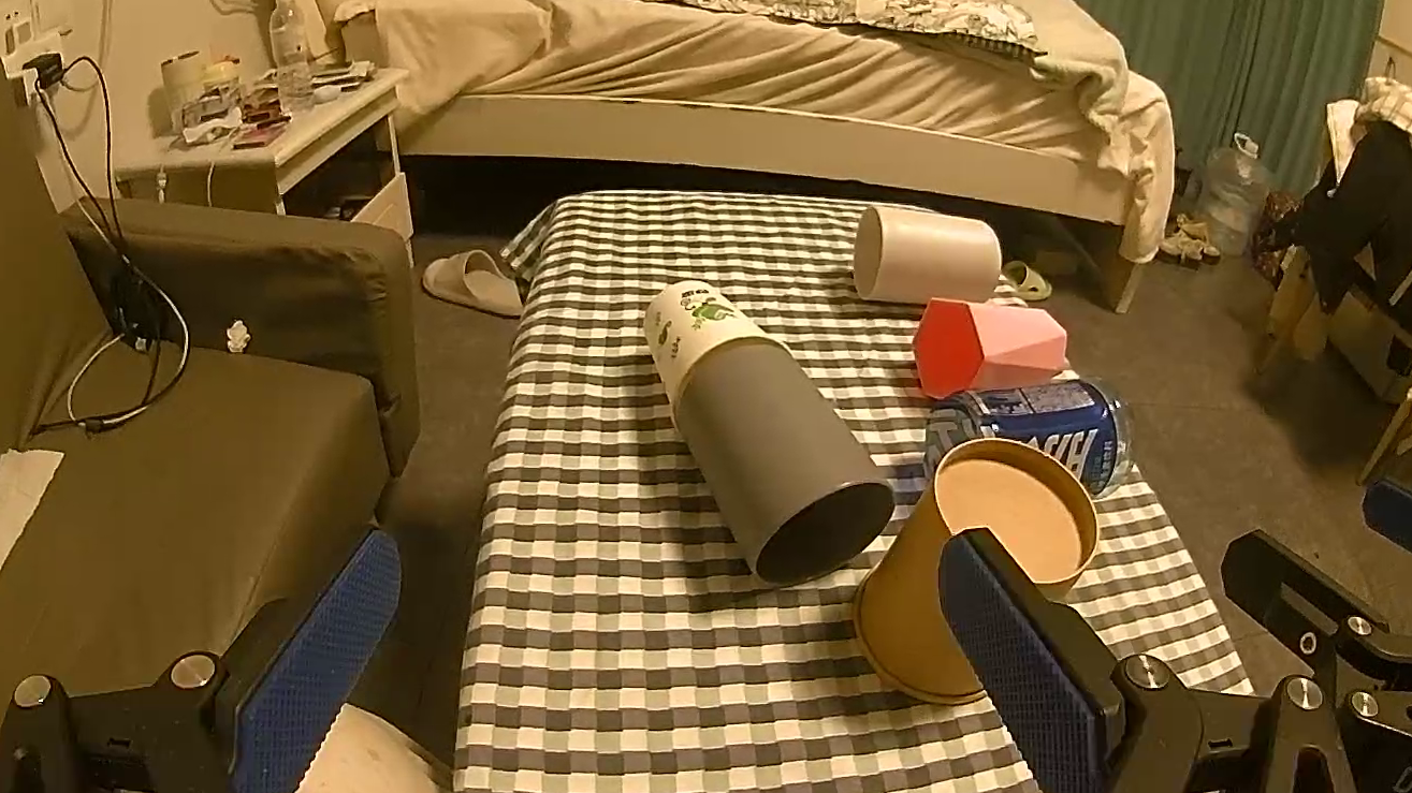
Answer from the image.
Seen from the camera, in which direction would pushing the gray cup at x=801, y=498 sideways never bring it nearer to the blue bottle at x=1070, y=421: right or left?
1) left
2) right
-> 1
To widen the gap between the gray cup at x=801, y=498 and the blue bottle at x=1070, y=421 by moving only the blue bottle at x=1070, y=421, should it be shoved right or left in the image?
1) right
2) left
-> 1
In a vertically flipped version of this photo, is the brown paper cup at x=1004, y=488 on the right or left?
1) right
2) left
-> 1
